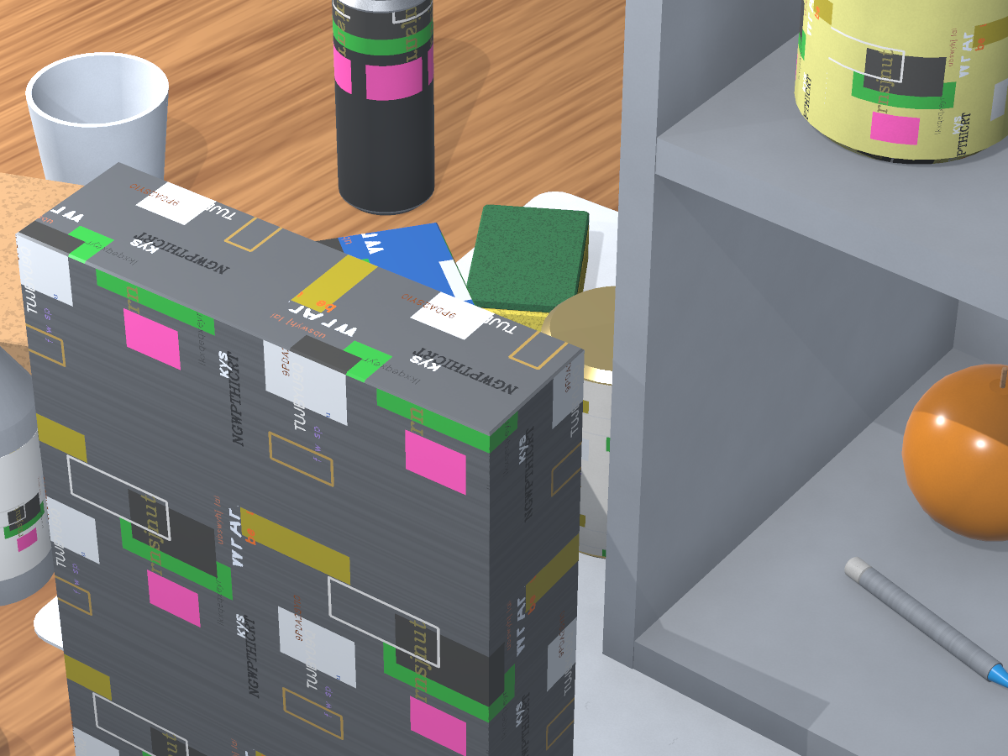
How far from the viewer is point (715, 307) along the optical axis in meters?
1.23

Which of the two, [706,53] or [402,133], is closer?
[706,53]

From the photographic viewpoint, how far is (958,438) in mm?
1305

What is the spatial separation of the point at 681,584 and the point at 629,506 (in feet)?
0.25

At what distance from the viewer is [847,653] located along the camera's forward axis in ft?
4.22

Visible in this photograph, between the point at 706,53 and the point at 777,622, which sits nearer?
the point at 706,53

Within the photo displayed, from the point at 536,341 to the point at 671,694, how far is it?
1.177 ft

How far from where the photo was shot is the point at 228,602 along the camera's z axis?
1.06 metres

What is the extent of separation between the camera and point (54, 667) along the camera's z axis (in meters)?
1.30

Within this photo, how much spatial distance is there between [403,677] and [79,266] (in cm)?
18.2

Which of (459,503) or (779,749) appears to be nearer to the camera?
(459,503)

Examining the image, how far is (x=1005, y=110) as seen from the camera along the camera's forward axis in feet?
3.65

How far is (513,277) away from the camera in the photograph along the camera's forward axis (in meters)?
1.49

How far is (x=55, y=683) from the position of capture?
1.29 m

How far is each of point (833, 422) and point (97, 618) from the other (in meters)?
0.41

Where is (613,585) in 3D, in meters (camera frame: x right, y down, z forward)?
(0.048, 0.091, 1.282)

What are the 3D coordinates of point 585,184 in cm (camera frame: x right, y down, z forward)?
(4.5, -10.7, 161.6)

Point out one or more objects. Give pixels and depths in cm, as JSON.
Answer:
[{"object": "sponge", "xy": [528, 261], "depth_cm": 149.7}]
